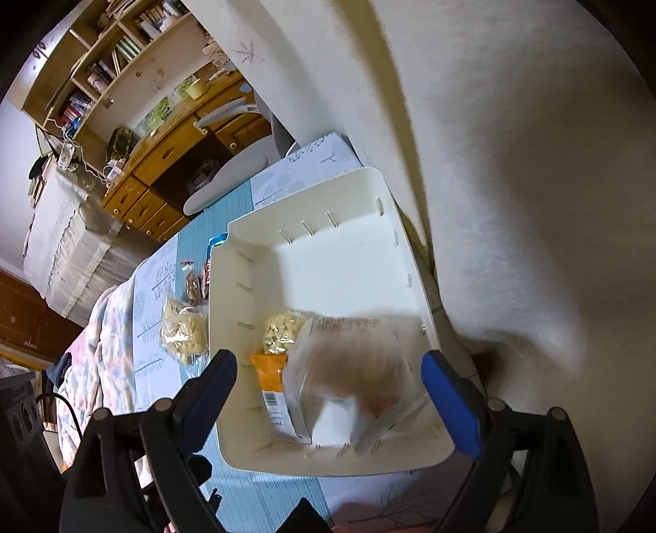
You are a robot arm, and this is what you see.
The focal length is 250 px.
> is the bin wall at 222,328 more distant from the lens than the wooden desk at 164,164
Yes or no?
No
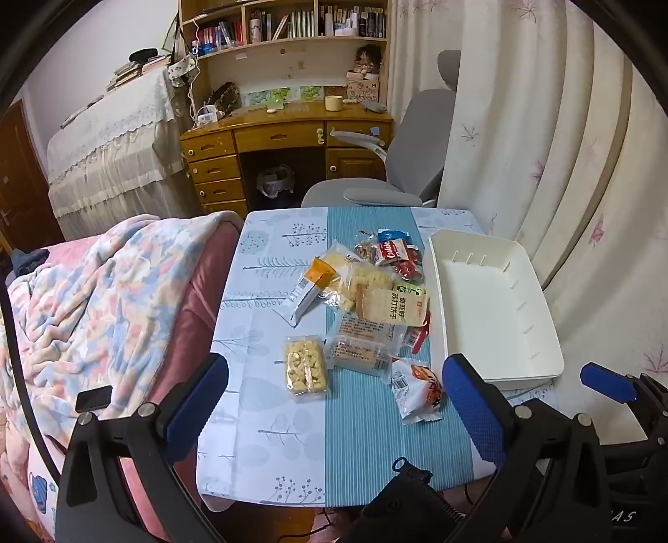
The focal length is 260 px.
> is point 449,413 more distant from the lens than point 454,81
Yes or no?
No
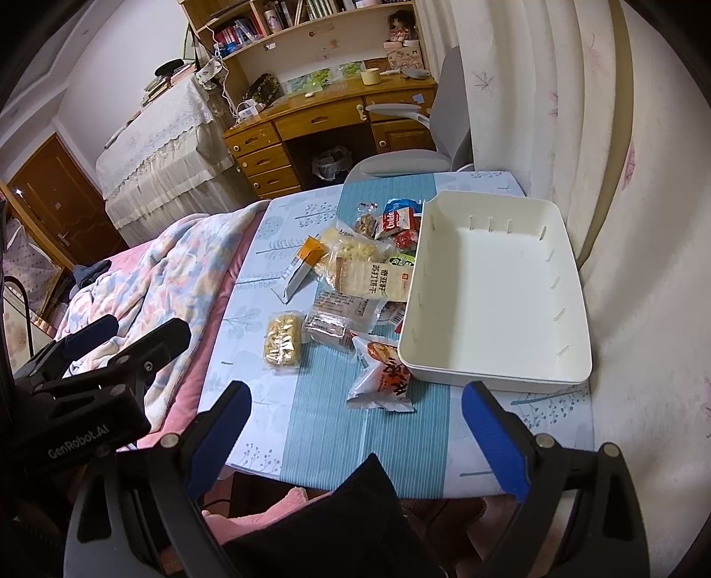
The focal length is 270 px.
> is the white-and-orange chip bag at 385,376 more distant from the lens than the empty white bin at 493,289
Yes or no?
No
